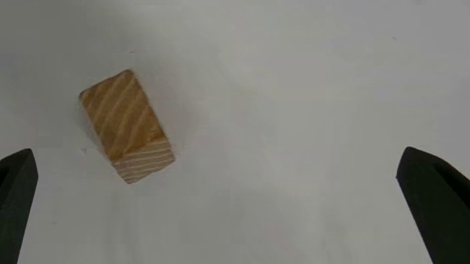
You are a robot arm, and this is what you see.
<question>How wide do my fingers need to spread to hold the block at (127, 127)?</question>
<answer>2.5 cm</answer>
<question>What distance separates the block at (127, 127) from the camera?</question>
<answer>19.7 cm</answer>
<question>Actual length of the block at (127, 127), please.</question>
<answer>4.6 cm</answer>
